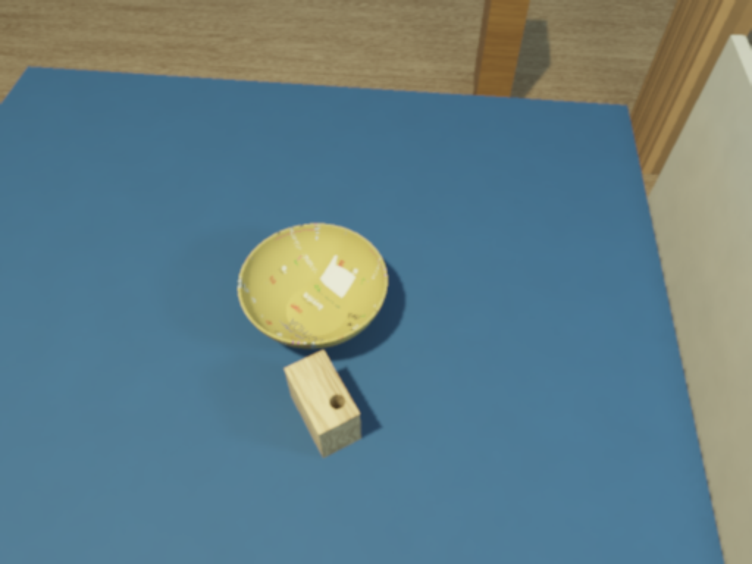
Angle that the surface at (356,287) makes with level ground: 42 deg
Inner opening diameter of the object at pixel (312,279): 0.165 m
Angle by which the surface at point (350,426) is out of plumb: 1 deg
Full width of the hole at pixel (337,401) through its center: 0.017 m
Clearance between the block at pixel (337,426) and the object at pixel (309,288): 0.008 m
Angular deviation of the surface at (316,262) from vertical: 45 deg
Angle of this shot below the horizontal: 54 deg
